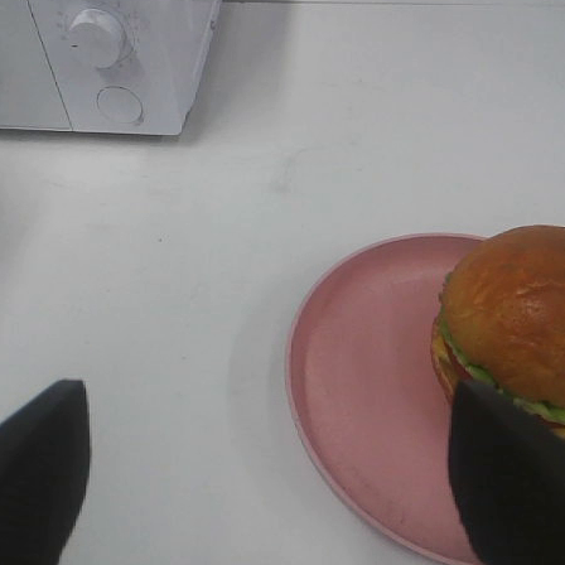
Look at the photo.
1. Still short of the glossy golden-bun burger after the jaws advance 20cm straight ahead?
Nope
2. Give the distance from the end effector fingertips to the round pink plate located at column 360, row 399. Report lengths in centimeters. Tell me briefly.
approx 26.3cm
